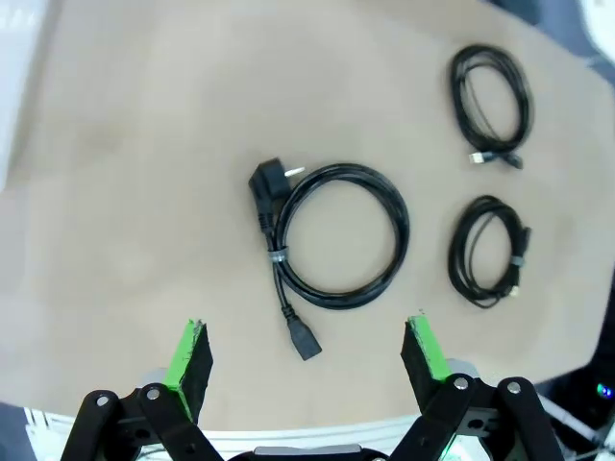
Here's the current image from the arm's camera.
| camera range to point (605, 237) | 50.4 cm |
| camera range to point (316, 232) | 35.5 cm |
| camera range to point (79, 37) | 26.8 cm |
